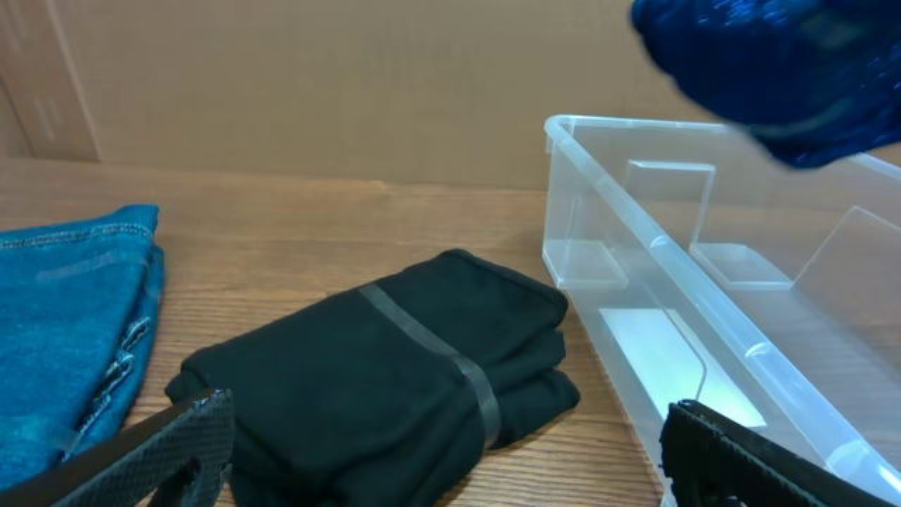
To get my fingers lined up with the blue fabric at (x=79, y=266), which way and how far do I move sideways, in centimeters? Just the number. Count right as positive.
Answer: -26.8
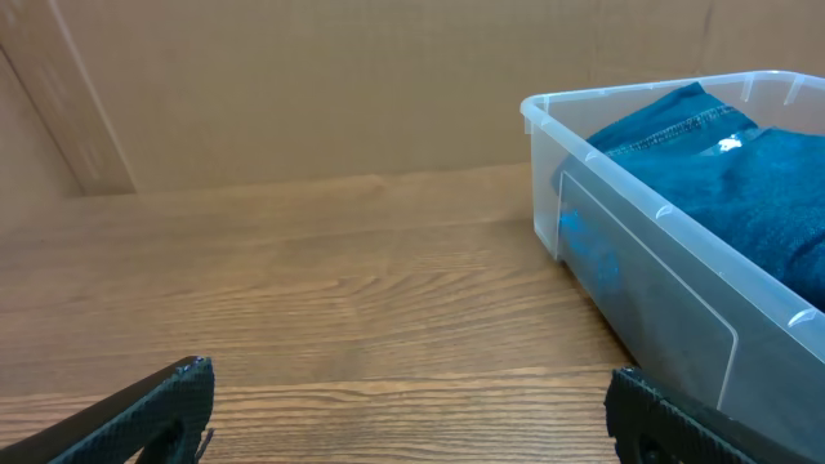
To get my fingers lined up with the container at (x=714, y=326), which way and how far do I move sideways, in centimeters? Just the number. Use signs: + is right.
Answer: 14.3
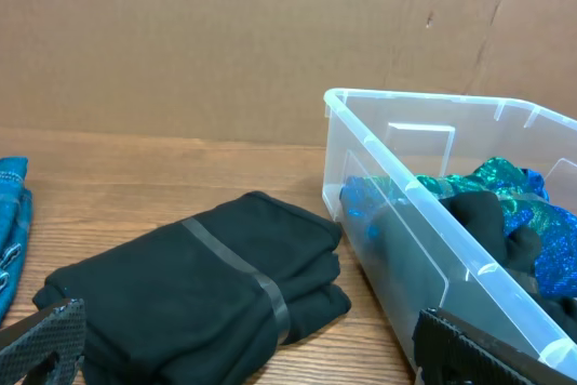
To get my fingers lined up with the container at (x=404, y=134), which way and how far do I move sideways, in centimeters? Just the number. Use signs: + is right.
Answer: 19.6
